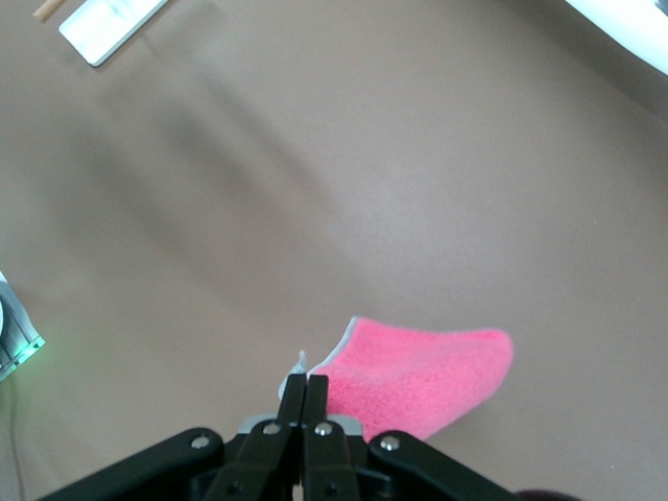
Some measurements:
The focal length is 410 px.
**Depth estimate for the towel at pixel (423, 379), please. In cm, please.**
18.9 cm

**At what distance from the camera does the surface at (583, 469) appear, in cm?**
48.7 cm

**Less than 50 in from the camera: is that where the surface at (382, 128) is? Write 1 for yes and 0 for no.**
1

